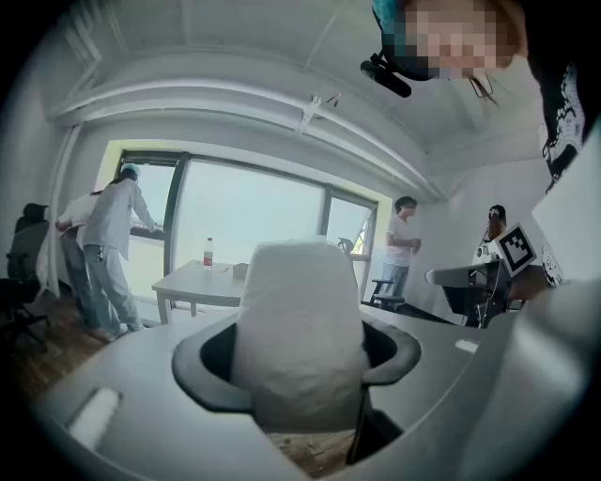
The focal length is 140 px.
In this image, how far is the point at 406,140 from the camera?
1.141 meters

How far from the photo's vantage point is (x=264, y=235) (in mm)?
1561

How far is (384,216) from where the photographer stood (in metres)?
1.879

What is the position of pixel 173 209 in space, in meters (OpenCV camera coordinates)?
(-1.244, -0.288, 1.102)

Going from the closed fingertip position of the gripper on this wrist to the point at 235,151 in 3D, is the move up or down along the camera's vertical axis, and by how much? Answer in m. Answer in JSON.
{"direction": "up", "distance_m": 0.862}

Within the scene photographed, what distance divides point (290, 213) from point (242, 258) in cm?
75.2

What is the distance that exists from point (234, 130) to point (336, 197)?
1.399 metres

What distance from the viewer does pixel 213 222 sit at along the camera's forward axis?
1353 millimetres

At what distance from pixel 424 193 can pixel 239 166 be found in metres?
2.510

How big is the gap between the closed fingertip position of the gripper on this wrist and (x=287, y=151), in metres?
1.424

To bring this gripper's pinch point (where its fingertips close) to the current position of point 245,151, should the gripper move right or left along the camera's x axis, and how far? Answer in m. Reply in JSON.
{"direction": "left", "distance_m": 0.501}

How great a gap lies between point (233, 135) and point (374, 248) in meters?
2.237

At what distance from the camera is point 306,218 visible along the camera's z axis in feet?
5.680

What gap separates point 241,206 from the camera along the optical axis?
1.449m

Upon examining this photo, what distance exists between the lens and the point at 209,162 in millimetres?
1261

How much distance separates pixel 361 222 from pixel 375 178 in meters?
0.737

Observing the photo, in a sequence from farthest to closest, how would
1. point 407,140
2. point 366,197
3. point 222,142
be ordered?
point 366,197 → point 407,140 → point 222,142

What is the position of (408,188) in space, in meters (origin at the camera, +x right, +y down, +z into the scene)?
(1.602, -0.759, 1.745)

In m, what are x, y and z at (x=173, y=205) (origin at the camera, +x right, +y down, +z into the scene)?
(-1.245, -0.335, 1.098)

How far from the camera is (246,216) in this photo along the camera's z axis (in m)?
1.477

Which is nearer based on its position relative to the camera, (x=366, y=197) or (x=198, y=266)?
(x=198, y=266)

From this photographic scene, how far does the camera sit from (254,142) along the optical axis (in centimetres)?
109.9

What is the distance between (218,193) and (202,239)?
1.693ft

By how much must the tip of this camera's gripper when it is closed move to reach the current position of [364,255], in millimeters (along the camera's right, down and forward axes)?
(985, 190, 1952)

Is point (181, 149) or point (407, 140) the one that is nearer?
point (181, 149)

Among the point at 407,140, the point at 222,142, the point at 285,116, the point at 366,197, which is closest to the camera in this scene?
the point at 285,116
